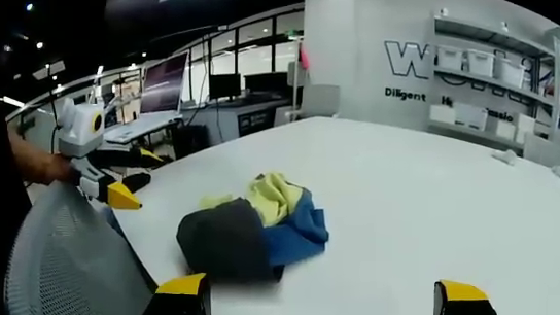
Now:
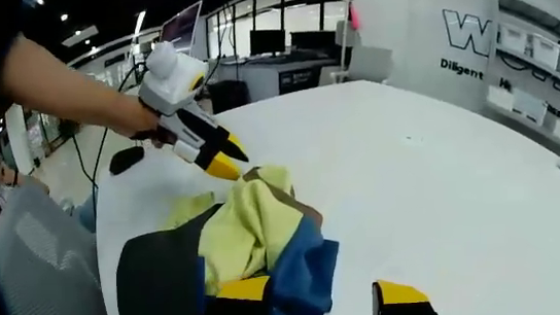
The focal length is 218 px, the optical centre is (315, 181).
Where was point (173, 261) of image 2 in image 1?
[236, 212]
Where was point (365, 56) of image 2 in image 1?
[316, 93]
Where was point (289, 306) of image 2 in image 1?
[306, 234]
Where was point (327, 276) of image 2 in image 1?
[322, 224]
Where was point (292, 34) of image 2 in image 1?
[246, 77]
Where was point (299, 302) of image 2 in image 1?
[310, 231]
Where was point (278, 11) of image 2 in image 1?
[231, 54]
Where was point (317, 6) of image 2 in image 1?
[269, 48]
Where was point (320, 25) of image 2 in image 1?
[272, 66]
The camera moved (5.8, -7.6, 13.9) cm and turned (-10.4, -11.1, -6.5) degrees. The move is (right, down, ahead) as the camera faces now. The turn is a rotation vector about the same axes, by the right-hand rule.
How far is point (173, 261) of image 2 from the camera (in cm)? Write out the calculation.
Same point in image 1: (236, 212)
Lens distortion: too large to triangulate
Depth ≈ 12.6 cm
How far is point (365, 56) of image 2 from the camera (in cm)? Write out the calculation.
Same point in image 1: (316, 93)
Lens distortion: too large to triangulate
Depth ≈ 211.5 cm
